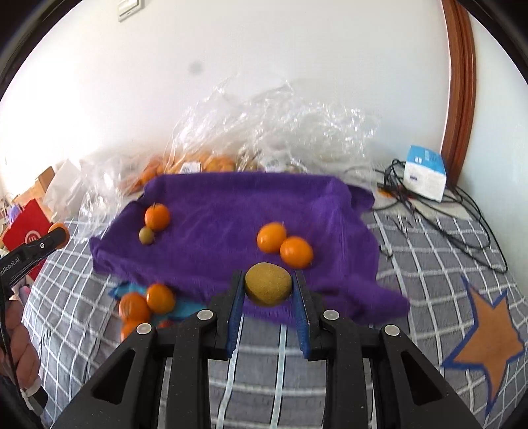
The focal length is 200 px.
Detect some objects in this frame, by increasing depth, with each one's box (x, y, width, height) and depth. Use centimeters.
- orange fruit: [120, 320, 24, 22]; 14.1 cm
- orange fruit: [119, 292, 32, 31]; 16.7 cm
- orange fruit: [146, 283, 30, 31]; 17.8 cm
- blue cloth: [109, 282, 97, 44]; 19.2 cm
- orange fruit: [280, 236, 34, 33]; 20.4 cm
- orange fruit: [257, 222, 30, 31]; 22.2 cm
- orange fruit: [145, 204, 25, 27]; 26.5 cm
- blue and white box: [403, 146, 43, 56]; 27.8 cm
- purple cloth: [90, 173, 319, 151]; 29.1 cm
- black cable: [373, 159, 136, 115]; 30.7 cm
- clear plastic bag: [76, 80, 301, 161]; 36.3 cm

